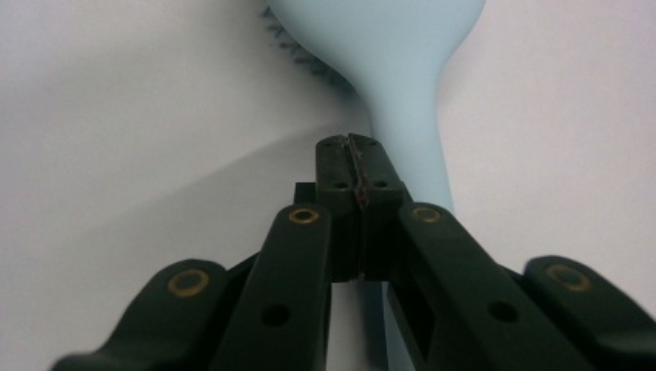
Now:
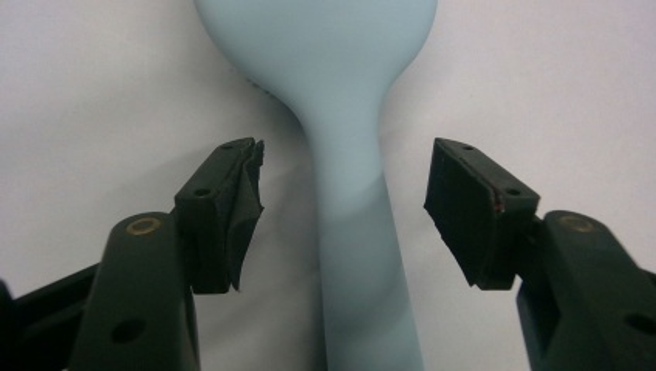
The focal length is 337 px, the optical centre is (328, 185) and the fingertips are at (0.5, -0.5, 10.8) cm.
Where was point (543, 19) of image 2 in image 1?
out of view
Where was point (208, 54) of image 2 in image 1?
[251, 29]
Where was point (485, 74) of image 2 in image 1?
[517, 52]
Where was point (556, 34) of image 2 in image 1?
[581, 13]
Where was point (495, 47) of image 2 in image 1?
[527, 24]
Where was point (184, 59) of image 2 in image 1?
[225, 33]
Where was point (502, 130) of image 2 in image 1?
[532, 107]
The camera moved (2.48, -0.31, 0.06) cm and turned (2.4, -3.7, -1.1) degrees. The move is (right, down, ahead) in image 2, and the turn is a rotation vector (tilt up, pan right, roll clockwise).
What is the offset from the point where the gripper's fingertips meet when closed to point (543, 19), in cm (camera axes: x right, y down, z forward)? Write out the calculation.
Same point in image 1: out of view, so can't triangulate
Depth by eye: about 14.0 cm
Right of the camera: about 9.1 cm
Down from the camera: about -7.0 cm
Offset = (right, down, depth) - fingertips = (9.1, -7.0, 14.0) - (0.5, -0.5, 10.8) = (8.6, -6.5, 3.2) cm
Would the fingertips close on that exact spot? no
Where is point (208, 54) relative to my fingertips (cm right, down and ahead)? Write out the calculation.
Same point in image 1: (251, 29)
Lens distortion: small
With the camera's turn undone = (251, 29) rotated by (-2.4, 3.7, 1.1) degrees = (278, 46)
Shift in x = 278 - 208 = 70 px
Pixels from centre = 278 - 328 = -50 px
Depth = (focal length * move right - pixels from centre * move ahead) / shift = (337 * 2.48 - (-50) * 0.06) / 70 = (835.76 - (-3)) / 70 = 838.76 / 70 = 12.0 cm
Right of the camera = (x - centre x) * depth / focal length = (208 - 328) * 12.0 / 337 = -4.3 cm
Down from the camera = (y - centre y) * depth / focal length = (54 - 185) * 12.0 / 337 = -4.7 cm
Offset = (right, down, depth) - fingertips = (-4.3, -4.7, 12.0) - (0.5, -0.5, 10.8) = (-4.8, -4.2, 1.2) cm
Would the fingertips close on that exact spot? no
